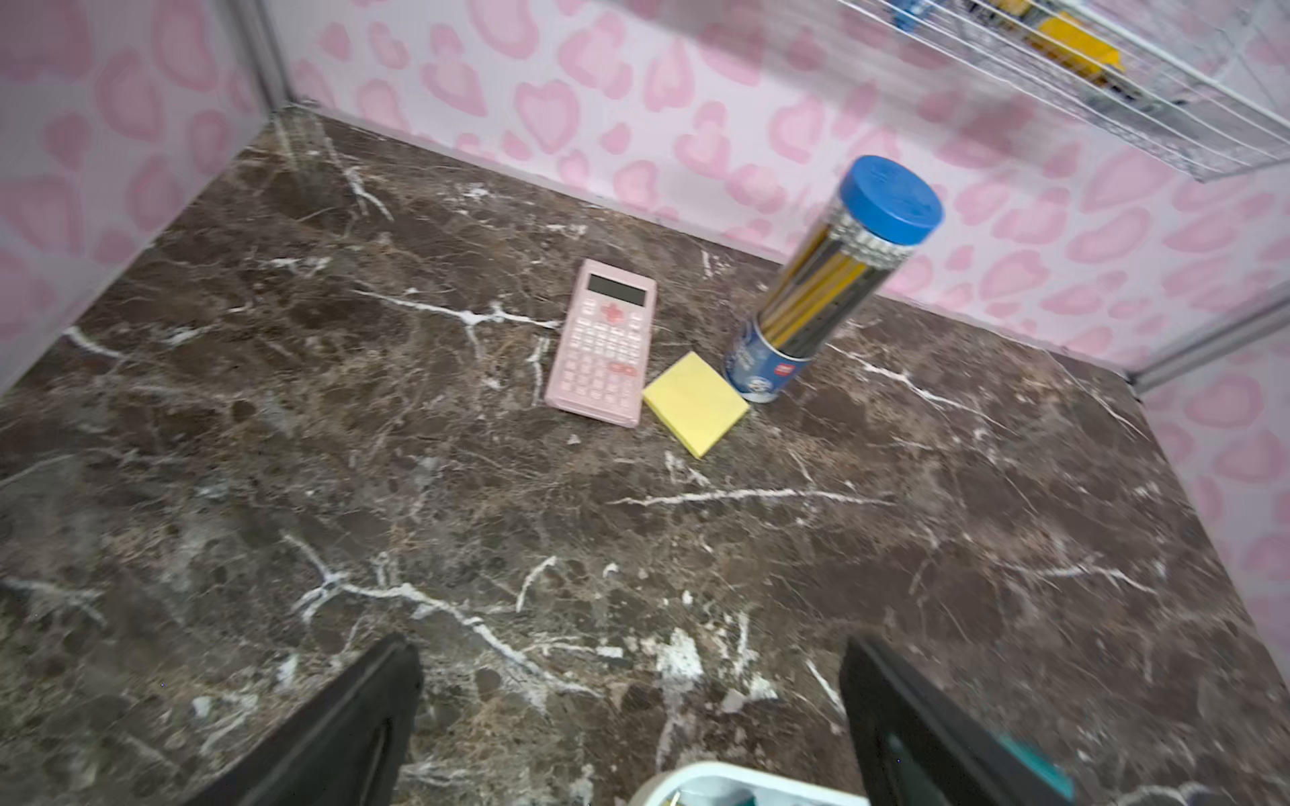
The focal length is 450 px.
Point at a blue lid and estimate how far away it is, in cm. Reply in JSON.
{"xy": [893, 203], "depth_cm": 28.4}
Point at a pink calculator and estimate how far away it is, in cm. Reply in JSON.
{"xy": [602, 356], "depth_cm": 40.5}
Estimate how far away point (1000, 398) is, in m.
0.54
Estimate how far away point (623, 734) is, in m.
0.29
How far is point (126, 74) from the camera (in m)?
0.36
